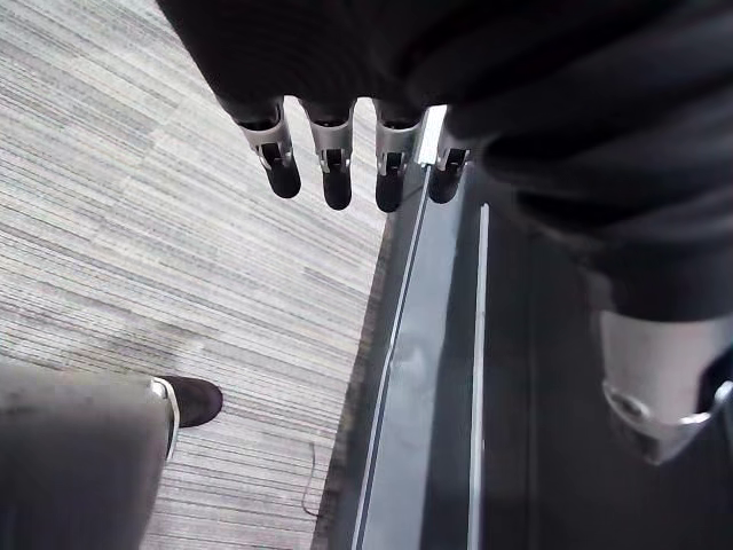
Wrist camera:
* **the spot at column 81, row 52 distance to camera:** 54.7 cm
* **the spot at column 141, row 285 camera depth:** 50.6 cm
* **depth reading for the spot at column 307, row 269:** 64.8 cm
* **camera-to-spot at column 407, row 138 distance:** 13.0 cm
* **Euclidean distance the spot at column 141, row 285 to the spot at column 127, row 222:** 9.9 cm
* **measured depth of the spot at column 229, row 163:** 62.7 cm
